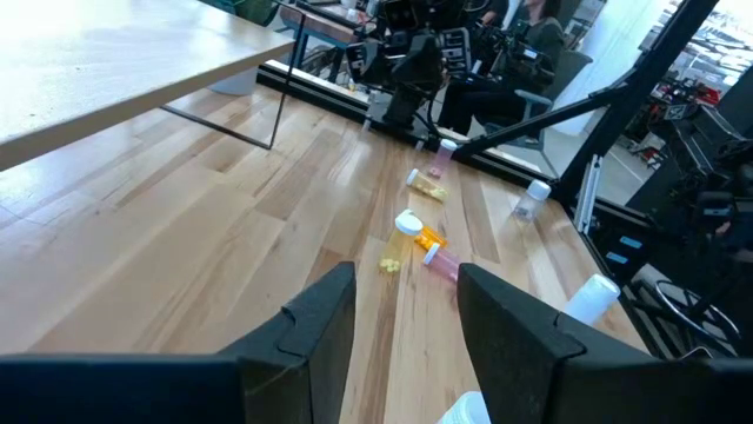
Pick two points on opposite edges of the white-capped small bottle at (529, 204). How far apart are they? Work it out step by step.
True size ≈ 6.6 cm
Endpoints: (521, 218), (543, 183)
Size in pixels = √((543 - 521)² + (218 - 183)²) = 41 px
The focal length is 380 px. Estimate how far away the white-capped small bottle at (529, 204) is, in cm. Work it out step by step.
Depth = focal length × true size / size in pixels = 380 × 6.6 / 41 = 61.2 cm
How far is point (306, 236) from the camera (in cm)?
39.6
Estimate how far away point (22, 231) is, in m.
0.281
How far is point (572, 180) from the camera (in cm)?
73.3
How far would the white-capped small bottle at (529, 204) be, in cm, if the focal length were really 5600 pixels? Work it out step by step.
Depth = focal length × true size / size in pixels = 5600 × 6.6 / 41 = 901.5 cm
